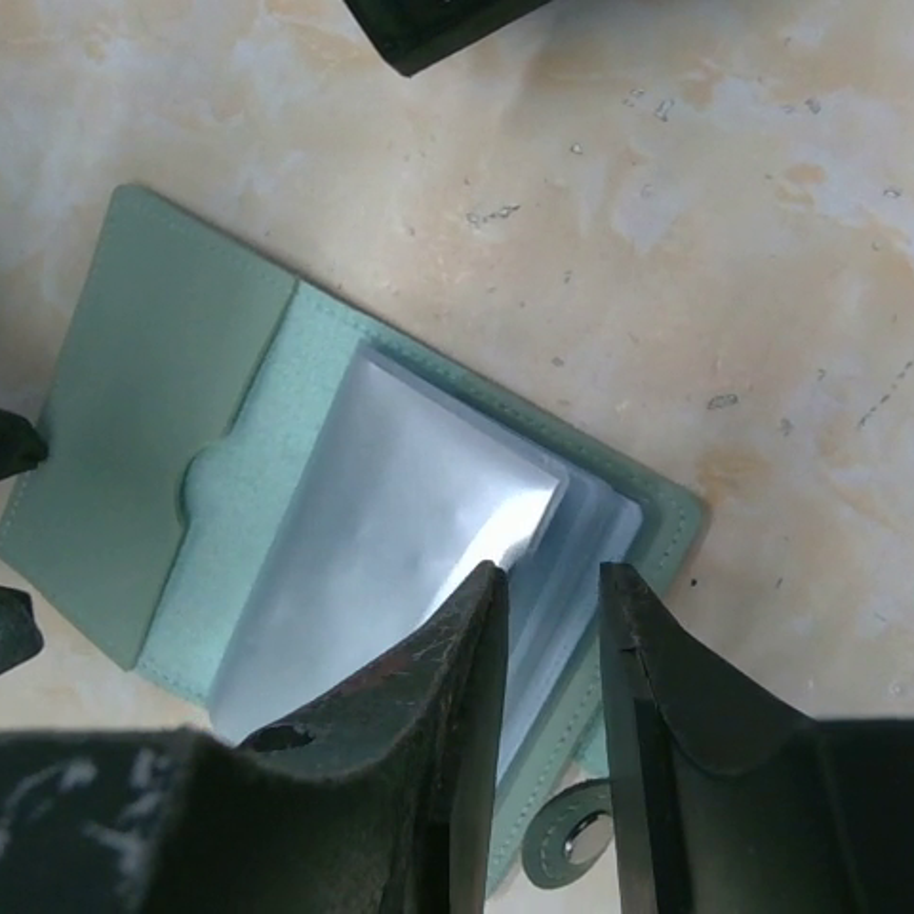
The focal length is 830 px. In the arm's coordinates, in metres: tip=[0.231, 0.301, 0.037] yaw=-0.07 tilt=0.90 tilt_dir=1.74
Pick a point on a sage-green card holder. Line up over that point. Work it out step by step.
Sage-green card holder: at (210, 343)
Where the gripper would land: (582, 563)
Error right in the image ~ -0.093 m
Error up in the image ~ 0.048 m
Image right, in the arm's axes = (cos(yaw), sin(yaw)) = (cos(-0.07), sin(-0.07)) = (0.998, -0.070)
Image up, in the arm's axes = (-sin(yaw), cos(yaw)) = (0.070, 0.998)
Move = error right * image right + error up * image up = -0.093 * (0.998, -0.070) + 0.048 * (0.070, 0.998) = (-0.089, 0.054) m
Goal = tip + move = (0.231, 0.301) + (-0.089, 0.054) = (0.142, 0.355) m
Distance to move = sqrt((-0.089)**2 + 0.054**2) = 0.104 m
Lined up before the move (within 0.02 m)? 0.104 >= 0.02, so no
